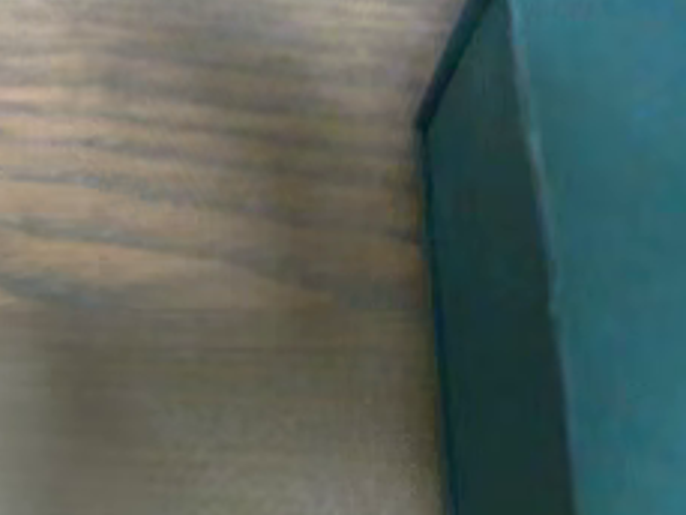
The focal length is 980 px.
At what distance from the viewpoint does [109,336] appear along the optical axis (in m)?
0.26

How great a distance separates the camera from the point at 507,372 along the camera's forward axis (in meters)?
0.21

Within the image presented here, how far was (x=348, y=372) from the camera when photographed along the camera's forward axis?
10.38 inches

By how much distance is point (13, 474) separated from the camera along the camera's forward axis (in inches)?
9.34

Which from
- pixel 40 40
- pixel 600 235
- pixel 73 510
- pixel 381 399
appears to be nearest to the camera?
pixel 600 235

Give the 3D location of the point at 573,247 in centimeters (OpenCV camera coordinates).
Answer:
(4.1, -0.1, 19.2)

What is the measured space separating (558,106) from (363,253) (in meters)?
0.09

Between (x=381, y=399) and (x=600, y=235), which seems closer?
(x=600, y=235)

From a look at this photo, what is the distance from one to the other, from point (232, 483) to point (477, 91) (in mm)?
112

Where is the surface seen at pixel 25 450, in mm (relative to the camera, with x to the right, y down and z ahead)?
(-82, 50, 240)

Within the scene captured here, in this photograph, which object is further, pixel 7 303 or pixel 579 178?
pixel 7 303

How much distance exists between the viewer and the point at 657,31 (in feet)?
0.70

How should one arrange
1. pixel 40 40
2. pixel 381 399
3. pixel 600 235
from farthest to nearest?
pixel 40 40 → pixel 381 399 → pixel 600 235

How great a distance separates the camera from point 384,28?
30.8cm

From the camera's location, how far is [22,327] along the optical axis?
25.3 centimetres

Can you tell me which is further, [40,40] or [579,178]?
[40,40]

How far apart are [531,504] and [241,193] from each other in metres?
0.13

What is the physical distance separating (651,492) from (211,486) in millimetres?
112

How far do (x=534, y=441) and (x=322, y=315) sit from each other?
0.09 meters

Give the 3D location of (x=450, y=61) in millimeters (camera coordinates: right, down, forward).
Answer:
(25, -48, 259)

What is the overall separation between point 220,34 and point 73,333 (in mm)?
103

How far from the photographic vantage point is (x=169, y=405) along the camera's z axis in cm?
25.1

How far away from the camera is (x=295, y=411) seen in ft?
0.84
